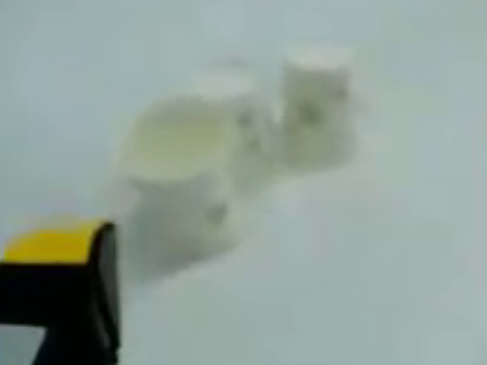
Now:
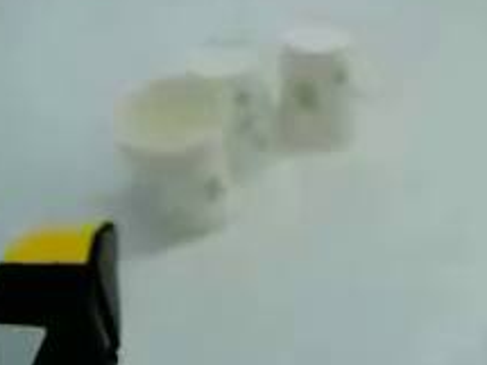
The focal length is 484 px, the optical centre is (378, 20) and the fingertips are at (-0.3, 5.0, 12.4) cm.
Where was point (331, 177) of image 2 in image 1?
[337, 196]
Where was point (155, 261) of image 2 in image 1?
[161, 286]
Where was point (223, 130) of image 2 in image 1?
[227, 153]
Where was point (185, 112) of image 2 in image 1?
[188, 137]
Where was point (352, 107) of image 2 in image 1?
[356, 122]
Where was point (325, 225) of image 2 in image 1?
[333, 245]
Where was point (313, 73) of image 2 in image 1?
[316, 91]
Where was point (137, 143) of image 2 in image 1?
[142, 172]
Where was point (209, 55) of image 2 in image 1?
[210, 77]
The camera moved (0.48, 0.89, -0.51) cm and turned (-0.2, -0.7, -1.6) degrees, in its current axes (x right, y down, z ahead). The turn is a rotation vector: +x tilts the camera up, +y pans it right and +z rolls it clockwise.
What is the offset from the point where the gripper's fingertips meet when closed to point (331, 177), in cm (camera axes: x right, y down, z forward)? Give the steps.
Same point in image 1: (337, 196)
Lens distortion: small
Without the rotation = (337, 196) rotated by (0.2, 0.7, 1.6) degrees = (338, 193)
Parallax in y = 193 - 177 = 16 px
Pixels from centre = 193 - 20 = 173 px
Depth = (focal length · move down - pixels from centre · move ahead) / parallax = (484 · 0.89 - 173 · (-0.51)) / 16 = (430.76 - (-88.23)) / 16 = 518.99 / 16 = 32.4 cm
Right of the camera ≈ -3.3 cm
Down from the camera ≈ 11.0 cm
From the fingertips = (right, down, depth) - fingertips = (-3.3, 11.0, 32.4) - (-0.3, 5.0, 12.4) = (-3.0, 6.0, 20.0) cm
Between the fingers? no
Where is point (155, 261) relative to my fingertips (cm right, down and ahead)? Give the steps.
Same point in image 1: (161, 286)
Lens distortion: too large to triangulate
Depth by eye ≈ 24.9 cm
Right of the camera ≈ -13.9 cm
Down from the camera ≈ 15.0 cm
From the fingertips = (right, down, depth) - fingertips = (-13.9, 15.0, 24.9) - (-0.3, 5.0, 12.4) = (-13.6, 10.0, 12.5) cm
Between the fingers? no
